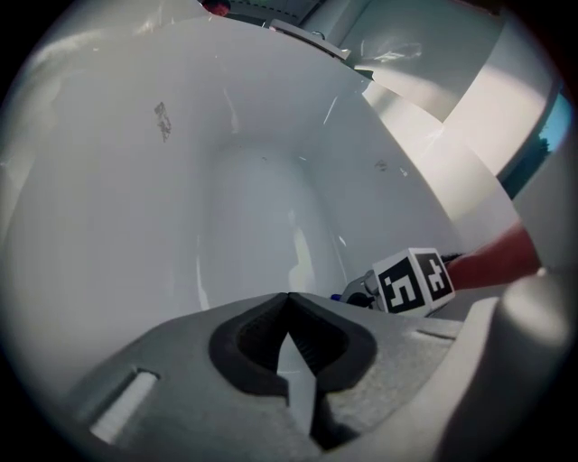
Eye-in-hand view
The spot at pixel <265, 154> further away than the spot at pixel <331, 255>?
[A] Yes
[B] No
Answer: A
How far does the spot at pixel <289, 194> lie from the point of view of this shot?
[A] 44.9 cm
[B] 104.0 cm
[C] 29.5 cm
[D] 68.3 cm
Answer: A
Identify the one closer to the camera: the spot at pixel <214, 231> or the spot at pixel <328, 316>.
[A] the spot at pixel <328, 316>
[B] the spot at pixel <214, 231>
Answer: A
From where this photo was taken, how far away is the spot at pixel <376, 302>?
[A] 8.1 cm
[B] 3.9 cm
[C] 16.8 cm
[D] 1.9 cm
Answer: C
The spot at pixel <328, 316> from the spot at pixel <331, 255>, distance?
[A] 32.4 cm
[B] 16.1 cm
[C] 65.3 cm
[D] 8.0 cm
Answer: A
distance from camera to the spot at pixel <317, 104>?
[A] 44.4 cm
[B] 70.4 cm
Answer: A
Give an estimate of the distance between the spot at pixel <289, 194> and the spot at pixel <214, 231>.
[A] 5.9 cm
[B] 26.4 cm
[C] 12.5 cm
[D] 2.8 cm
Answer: B
